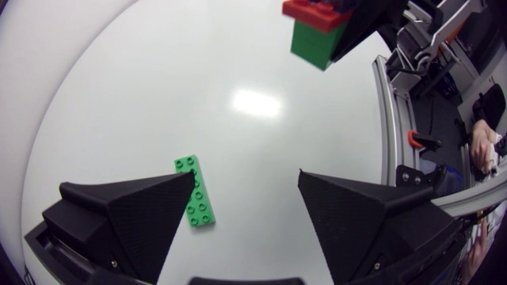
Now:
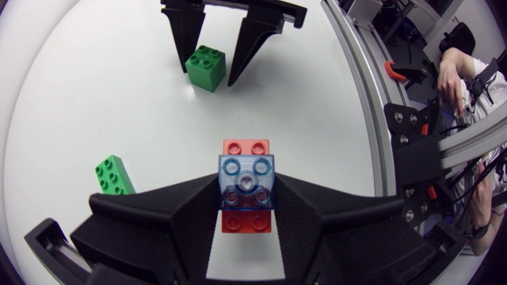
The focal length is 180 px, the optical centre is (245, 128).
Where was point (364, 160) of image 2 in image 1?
hidden
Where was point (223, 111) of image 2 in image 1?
[286, 145]
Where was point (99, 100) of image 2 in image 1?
[182, 105]
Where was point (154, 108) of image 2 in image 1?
[234, 128]
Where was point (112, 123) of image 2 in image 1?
[194, 129]
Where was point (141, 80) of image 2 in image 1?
[225, 101]
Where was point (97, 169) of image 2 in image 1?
[178, 162]
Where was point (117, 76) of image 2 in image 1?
[202, 90]
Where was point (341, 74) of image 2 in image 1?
[373, 133]
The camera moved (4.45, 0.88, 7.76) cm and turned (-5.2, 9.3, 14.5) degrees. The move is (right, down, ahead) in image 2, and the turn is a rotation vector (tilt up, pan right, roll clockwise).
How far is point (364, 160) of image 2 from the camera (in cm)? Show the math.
Match in image 1: hidden, so can't triangulate
Depth by eye ≈ 18.7 cm
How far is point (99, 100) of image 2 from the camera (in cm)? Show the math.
Match in image 1: (182, 105)
Lens distortion: too large to triangulate
Depth by eye ≈ 19.1 cm
